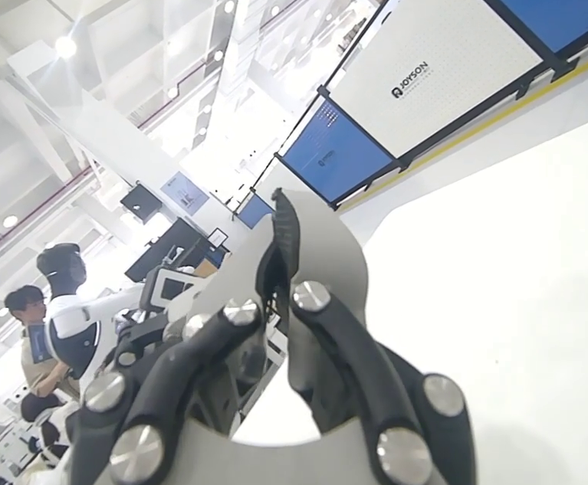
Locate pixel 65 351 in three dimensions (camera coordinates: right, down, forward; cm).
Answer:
(-94.3, 44.7, 142.7)

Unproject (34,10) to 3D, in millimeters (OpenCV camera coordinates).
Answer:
(-4038, -3641, 4981)

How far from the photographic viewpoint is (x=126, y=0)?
17.838 feet

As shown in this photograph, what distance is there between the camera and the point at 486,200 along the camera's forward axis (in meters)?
0.451

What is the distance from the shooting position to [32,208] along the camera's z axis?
7.502 meters

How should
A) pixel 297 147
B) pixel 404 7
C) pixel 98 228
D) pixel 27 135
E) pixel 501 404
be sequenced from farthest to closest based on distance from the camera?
pixel 98 228
pixel 27 135
pixel 297 147
pixel 404 7
pixel 501 404

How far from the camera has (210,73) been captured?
7.893 metres

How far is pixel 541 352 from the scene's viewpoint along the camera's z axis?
0.823ft

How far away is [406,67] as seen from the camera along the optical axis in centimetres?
251.7

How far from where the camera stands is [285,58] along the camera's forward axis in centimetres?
760.8

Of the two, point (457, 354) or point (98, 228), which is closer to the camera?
point (457, 354)

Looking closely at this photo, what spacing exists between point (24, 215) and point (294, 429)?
9251 millimetres

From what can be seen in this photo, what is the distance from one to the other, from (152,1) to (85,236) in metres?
5.337

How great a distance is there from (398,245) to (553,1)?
7.062ft

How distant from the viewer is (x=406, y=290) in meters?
0.455

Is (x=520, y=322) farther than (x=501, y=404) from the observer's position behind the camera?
Yes

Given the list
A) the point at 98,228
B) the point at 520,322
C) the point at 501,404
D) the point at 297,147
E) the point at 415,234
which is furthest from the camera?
the point at 98,228

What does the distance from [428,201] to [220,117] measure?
25.238 ft

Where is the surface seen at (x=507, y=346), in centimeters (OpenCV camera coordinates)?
(16.6, 7.9, 27.7)

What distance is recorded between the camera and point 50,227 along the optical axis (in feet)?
25.592

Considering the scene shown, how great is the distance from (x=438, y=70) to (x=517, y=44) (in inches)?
19.07

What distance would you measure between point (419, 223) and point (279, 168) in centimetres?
395.6

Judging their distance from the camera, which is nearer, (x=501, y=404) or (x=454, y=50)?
(x=501, y=404)
